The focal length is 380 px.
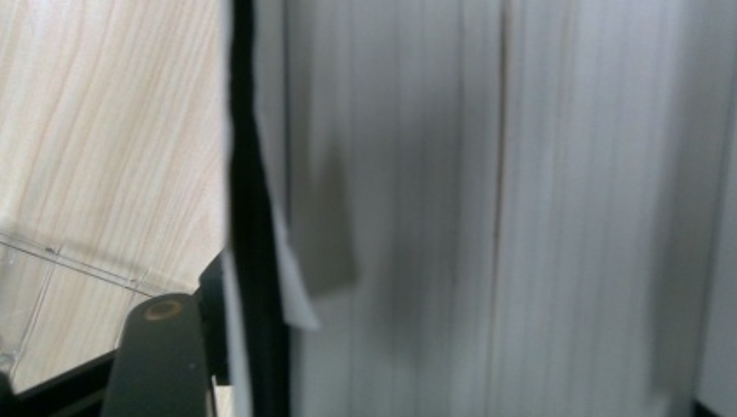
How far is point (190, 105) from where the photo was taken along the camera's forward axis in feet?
0.764

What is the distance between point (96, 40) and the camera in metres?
0.230

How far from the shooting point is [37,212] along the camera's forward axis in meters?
0.238

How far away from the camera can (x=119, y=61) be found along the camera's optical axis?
231 millimetres

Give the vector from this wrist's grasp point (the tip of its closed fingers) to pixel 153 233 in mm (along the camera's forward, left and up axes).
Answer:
(124, 146, -8)

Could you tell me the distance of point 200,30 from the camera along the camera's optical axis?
23.0 cm

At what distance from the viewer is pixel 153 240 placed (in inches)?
9.38

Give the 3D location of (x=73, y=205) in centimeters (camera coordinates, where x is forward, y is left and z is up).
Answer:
(23.7, 18.7, 0.2)

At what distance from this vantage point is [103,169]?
9.27 inches

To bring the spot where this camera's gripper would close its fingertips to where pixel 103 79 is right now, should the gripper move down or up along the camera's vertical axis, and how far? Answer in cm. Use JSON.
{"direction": "up", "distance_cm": 8.8}

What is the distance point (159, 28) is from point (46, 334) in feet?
0.683

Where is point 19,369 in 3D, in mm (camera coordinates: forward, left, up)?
(243, 226, -104)

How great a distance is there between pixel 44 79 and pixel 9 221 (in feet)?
0.305

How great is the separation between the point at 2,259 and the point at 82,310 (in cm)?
5.9

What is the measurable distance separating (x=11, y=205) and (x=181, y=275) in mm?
117

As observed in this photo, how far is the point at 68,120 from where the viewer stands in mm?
233

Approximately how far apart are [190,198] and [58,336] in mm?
126

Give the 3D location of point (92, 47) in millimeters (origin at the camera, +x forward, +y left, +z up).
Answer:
(230, 170, 99)

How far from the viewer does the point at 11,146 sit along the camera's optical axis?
0.235 metres

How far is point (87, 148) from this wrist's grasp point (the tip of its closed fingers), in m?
0.226

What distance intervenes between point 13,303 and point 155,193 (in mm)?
117
